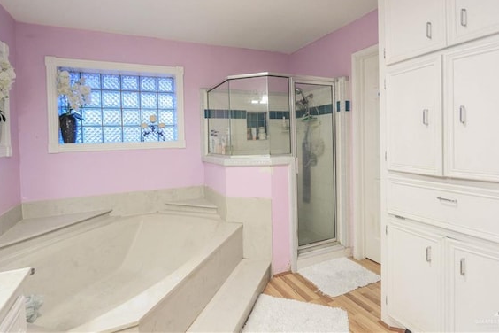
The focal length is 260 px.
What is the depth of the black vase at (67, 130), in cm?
258.8
